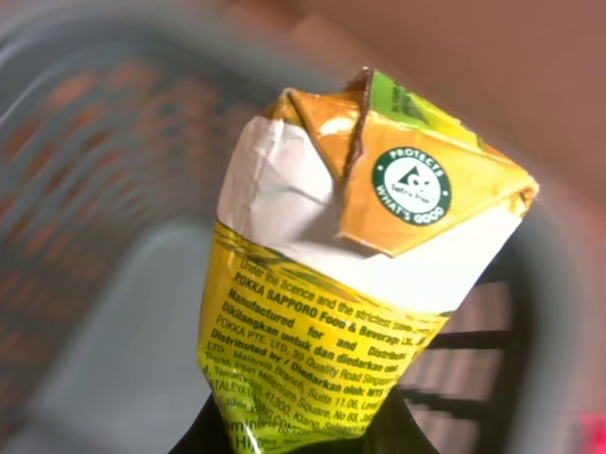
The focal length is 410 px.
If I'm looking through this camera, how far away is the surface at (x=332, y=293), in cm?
Roughly 5.6 centimeters.
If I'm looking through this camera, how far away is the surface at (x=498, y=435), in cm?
Roughly 18.0 centimeters.
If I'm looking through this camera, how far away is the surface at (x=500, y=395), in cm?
Roughly 18.8 centimeters.
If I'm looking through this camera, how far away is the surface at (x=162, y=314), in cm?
Roughly 38.6 centimeters.
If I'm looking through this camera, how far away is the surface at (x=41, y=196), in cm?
Roughly 22.7 centimeters.
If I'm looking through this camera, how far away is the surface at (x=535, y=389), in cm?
Roughly 17.2 centimeters.
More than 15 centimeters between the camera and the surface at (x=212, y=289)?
Nope.
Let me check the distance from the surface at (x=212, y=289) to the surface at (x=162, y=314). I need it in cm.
Roughly 35.4 centimeters.
